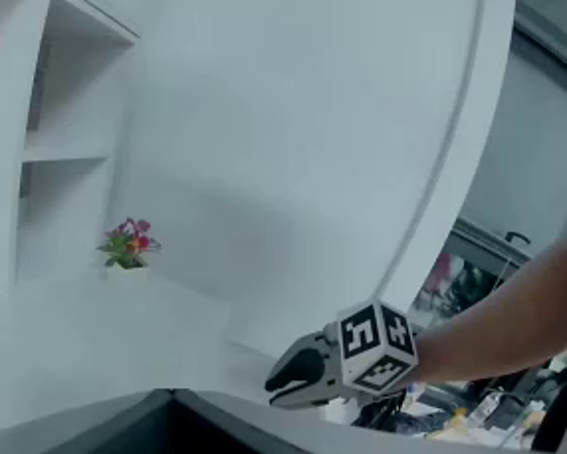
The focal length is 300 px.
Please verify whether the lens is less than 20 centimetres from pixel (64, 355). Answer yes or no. No
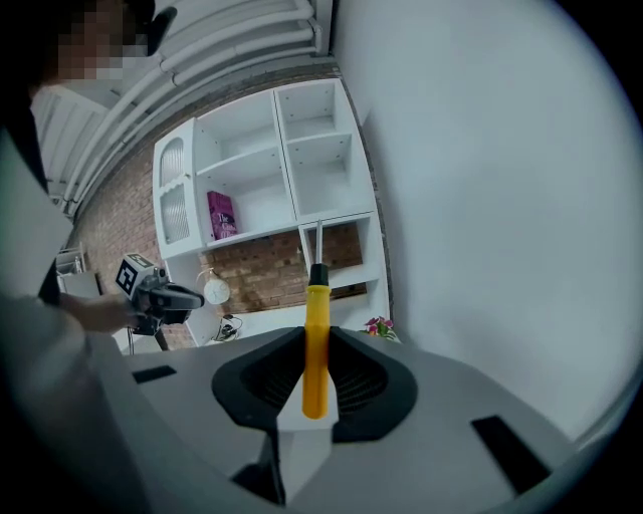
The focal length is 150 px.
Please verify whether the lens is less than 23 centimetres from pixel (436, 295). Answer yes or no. No
